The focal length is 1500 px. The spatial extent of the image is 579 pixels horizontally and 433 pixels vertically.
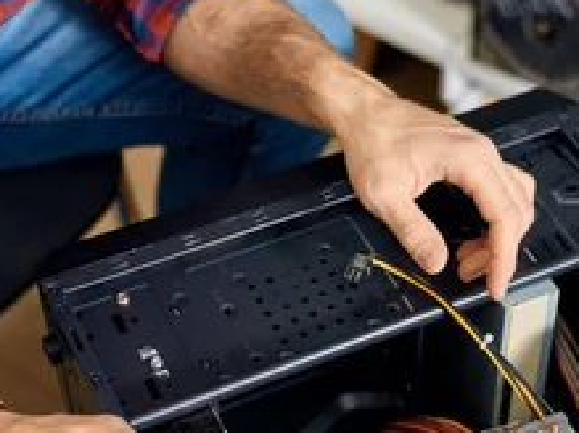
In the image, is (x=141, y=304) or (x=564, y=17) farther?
(x=564, y=17)

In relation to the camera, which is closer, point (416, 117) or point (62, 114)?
point (416, 117)

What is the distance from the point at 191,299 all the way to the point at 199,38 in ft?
0.99

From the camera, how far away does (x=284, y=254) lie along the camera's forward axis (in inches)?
38.7

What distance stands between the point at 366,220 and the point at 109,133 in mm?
352

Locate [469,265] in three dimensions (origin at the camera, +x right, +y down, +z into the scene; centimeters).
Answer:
(11, 3, 95)

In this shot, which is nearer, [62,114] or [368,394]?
[368,394]

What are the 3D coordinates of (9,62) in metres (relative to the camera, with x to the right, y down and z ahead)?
(-0.22, -0.12, 1.25)

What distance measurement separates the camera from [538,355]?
1.00m

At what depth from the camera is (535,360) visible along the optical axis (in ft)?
3.30

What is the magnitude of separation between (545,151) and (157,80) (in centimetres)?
38

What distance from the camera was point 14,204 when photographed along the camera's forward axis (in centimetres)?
123

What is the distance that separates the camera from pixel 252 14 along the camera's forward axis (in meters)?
1.18

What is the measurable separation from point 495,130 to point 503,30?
1.69 ft

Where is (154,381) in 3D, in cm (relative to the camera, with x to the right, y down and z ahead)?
(-8, 10, 90)

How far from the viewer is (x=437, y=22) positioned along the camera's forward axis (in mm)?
1657

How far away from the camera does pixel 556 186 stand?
101 cm

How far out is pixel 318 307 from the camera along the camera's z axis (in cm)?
95

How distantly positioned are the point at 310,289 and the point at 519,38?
659 mm

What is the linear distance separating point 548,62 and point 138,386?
0.78m

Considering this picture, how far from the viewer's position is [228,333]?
3.05 feet
